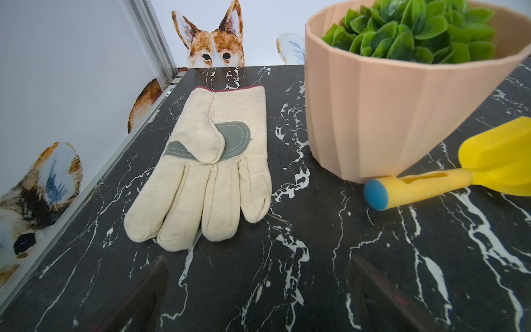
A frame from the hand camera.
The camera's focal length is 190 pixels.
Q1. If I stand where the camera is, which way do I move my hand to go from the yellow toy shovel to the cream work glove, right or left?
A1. left

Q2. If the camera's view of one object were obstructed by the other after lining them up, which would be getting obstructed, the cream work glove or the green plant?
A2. the cream work glove

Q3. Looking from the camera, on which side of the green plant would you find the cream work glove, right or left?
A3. left

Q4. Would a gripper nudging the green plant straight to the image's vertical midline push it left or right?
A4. left

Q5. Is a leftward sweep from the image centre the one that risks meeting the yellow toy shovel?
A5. no

